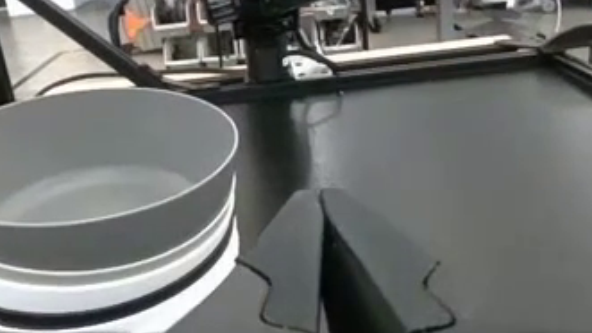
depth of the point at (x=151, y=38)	258.9 cm.
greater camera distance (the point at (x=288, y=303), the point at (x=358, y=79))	The point at (x=358, y=79).
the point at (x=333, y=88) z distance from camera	73.7 cm.
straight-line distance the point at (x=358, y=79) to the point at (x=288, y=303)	69.5 cm.
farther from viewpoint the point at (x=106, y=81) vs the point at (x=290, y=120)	The point at (x=106, y=81).
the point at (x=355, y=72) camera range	74.6 cm.
